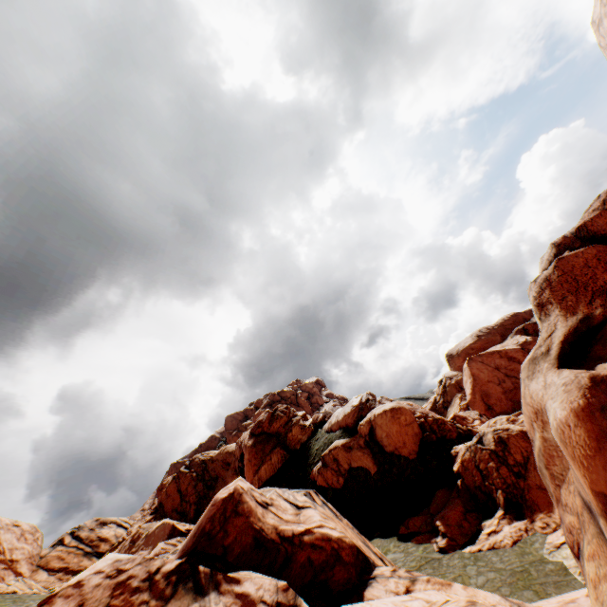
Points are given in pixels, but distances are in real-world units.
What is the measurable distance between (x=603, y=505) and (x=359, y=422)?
31374 mm

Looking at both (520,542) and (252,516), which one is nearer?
(252,516)

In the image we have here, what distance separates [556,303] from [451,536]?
58.3 ft

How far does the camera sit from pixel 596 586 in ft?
21.3

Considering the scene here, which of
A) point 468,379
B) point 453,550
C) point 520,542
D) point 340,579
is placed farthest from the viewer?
point 468,379

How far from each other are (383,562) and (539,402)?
13.1 meters

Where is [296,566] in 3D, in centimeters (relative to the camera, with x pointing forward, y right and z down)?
(1117, -26, 969)

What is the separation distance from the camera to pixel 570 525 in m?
8.09

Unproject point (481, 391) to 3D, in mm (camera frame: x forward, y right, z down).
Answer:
(52031, 30487, 15040)

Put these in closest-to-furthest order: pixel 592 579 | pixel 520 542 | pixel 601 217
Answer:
pixel 592 579 < pixel 601 217 < pixel 520 542

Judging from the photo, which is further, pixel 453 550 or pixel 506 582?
pixel 453 550

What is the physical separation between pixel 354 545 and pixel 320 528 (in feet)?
5.00

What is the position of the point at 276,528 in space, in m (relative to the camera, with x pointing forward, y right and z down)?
(12.03, -1.07, 8.93)

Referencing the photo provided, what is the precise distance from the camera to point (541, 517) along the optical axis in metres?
18.3

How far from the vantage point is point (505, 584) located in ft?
48.2

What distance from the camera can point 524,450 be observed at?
21812mm

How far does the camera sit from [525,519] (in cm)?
1889

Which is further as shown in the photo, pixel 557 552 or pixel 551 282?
pixel 557 552

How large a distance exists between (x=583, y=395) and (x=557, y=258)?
26.3ft

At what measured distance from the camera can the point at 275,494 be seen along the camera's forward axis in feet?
50.3

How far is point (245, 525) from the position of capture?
11.6 metres

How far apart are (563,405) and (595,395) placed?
596 millimetres

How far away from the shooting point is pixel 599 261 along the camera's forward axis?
11.1 meters
